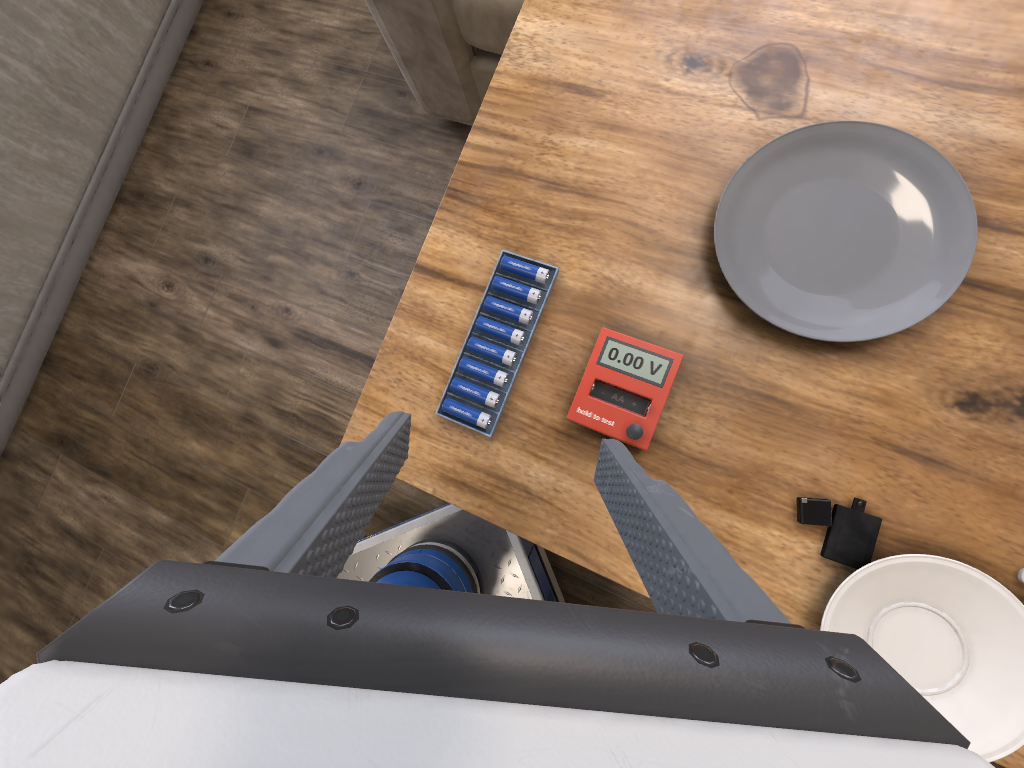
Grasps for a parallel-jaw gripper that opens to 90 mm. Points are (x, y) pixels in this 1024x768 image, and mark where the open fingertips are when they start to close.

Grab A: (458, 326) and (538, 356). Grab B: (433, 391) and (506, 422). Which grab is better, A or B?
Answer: A

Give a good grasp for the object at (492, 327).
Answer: [[458, 327], [537, 356]]

